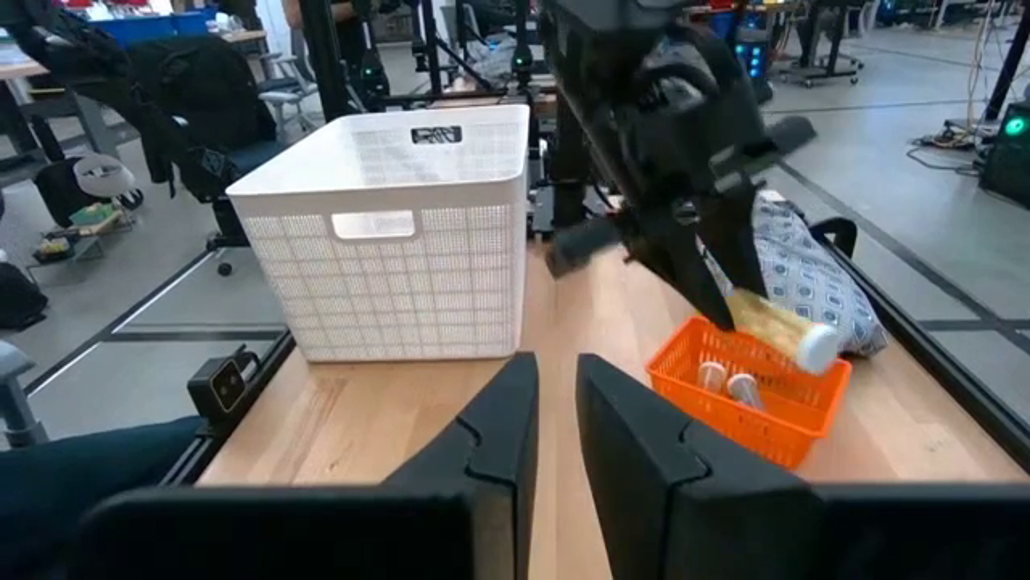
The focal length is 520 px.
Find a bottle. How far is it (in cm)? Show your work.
Pixel: (779, 329)
Opposite edges: (772, 346), (788, 309)
Size in the image = √((788 − 772)² + (346 − 309)²) = 40 px
True size ≈ 2.4 cm
Depth = focal length × true size / size in the image = 520 × 2.4 / 40 = 31.2 cm
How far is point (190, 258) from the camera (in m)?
2.789
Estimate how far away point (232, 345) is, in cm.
210.4
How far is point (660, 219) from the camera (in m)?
0.308
